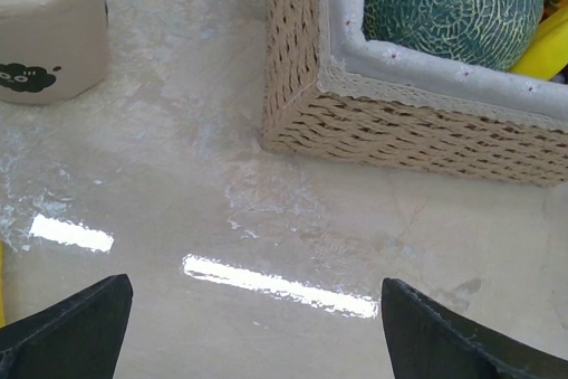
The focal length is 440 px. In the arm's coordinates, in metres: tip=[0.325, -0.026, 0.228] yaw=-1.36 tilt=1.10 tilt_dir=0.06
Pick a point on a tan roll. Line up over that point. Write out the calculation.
Tan roll: at (19, 16)
Going straight down, the gripper lands at: (185, 305)
Offset right in the picture ≈ -0.114 m
Offset up in the picture ≈ 0.156 m
Picture right, in the arm's axes = (cos(yaw), sin(yaw)) = (cos(-1.36), sin(-1.36)) = (0.209, -0.978)
Picture up, in the arm's axes = (-sin(yaw), cos(yaw)) = (0.978, 0.209)
Move = offset right × picture right + offset up × picture up = -0.114 × (0.209, -0.978) + 0.156 × (0.978, 0.209) = (0.129, 0.144) m
Goal = tip + move = (0.325, -0.026) + (0.129, 0.144) = (0.454, 0.118) m
Length of the move = √(0.129² + 0.144²) = 0.193 m
Lined up before moving (within 0.02 m)? 0.193 ≥ 0.02, so no
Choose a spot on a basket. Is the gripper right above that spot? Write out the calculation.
Basket: at (415, 133)
Going straight down, the gripper lands at: (185, 305)
Offset right in the picture ≈ 0.162 m
Offset up in the picture ≈ 0.132 m
Picture right, in the arm's axes = (cos(yaw), sin(yaw)) = (cos(-1.36), sin(-1.36)) = (0.209, -0.978)
Picture up, in the arm's axes = (-sin(yaw), cos(yaw)) = (0.978, 0.209)
Move = offset right × picture right + offset up × picture up = 0.162 × (0.209, -0.978) + 0.132 × (0.978, 0.209) = (0.163, -0.131) m
Goal = tip + move = (0.325, -0.026) + (0.163, -0.131) = (0.488, -0.157) m
Length of the move = √(0.163² + (-0.131)²) = 0.209 m
Lined up (within 0.02 m)? 0.209 ≥ 0.02, so no
